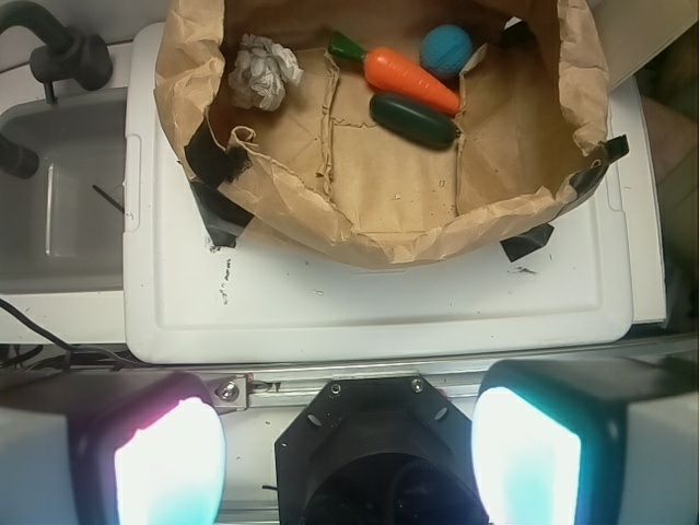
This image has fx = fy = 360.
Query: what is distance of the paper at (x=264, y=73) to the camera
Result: around 24.9 centimeters
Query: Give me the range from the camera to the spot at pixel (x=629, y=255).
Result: around 28.6 centimeters
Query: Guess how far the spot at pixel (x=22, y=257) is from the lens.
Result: around 32.3 centimeters
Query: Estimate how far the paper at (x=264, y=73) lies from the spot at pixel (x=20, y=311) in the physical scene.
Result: around 29.9 centimeters
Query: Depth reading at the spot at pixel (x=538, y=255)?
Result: around 28.7 centimeters
